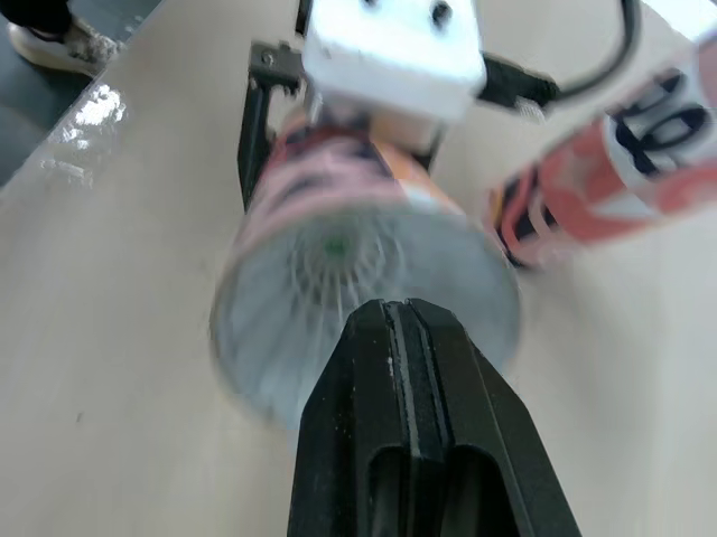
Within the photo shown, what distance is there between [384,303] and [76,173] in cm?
17.9

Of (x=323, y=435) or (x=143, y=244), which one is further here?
(x=143, y=244)

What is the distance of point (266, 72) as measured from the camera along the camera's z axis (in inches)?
6.90

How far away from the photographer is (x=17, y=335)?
169 mm

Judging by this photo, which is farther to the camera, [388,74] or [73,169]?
[73,169]

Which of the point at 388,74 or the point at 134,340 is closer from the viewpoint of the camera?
the point at 388,74

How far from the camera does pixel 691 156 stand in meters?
0.169

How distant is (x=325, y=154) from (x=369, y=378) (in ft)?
0.222

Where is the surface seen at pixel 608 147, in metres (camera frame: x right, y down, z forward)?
(0.112, -0.057, 0.196)

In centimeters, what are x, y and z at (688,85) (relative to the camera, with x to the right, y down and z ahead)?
(12.7, -7.3, 16.7)

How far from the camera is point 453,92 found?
109 millimetres

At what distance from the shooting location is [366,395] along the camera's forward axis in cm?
6.1

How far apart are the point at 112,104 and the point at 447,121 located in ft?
0.590

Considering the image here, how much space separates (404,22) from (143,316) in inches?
6.15

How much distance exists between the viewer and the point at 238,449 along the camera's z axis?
186mm

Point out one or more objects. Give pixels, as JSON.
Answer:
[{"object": "white feathered shuttlecock", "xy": [336, 261]}]

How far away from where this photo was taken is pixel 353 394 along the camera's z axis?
0.062 m

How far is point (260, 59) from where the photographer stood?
0.176 metres
